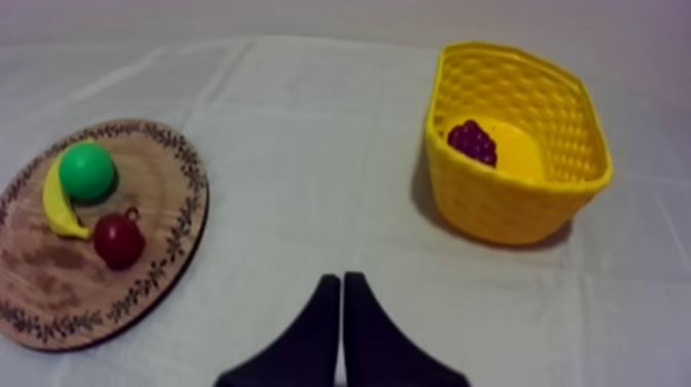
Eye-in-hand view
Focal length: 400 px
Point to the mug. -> Not in frame.
Tell me the distance from the viewpoint to the surface at (x=50, y=79). Report lengths in cm. Digits only. -> 51.8
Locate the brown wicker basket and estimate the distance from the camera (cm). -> Can't see any brown wicker basket.
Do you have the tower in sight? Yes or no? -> No.
